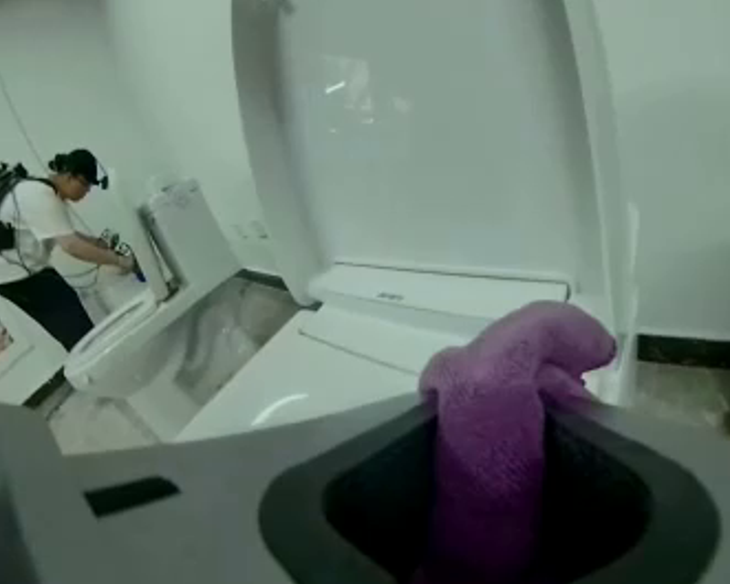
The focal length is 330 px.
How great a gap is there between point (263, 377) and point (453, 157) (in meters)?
0.318

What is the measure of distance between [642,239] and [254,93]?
64.7cm

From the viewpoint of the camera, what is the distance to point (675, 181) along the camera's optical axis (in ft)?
1.132

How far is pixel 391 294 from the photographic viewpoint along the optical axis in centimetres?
35.0

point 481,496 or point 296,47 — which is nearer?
point 481,496

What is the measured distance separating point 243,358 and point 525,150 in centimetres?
132.1

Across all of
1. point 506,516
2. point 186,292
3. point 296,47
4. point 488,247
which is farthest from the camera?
point 186,292

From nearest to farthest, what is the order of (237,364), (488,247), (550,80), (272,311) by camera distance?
1. (550,80)
2. (488,247)
3. (237,364)
4. (272,311)

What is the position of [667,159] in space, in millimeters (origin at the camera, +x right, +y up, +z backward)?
(447, 192, -337)

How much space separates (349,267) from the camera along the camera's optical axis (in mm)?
433

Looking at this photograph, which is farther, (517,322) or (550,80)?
(550,80)

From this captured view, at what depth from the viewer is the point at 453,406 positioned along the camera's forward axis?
0.091 metres

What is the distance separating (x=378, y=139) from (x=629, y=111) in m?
0.393

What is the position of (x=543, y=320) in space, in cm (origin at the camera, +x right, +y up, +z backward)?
(5.4, -1.1, -9.5)

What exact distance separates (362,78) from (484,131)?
0.137 meters

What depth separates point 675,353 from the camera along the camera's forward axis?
20.84 inches

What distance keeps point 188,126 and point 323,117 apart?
1.638 meters

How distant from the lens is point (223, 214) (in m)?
1.891

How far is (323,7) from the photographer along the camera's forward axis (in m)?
0.273

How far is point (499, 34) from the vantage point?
6.74 inches

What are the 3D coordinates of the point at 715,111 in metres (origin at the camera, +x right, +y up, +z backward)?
(0.465, 0.240, -0.241)

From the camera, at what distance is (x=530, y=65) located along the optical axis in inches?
6.59

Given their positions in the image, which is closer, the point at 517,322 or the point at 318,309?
the point at 517,322
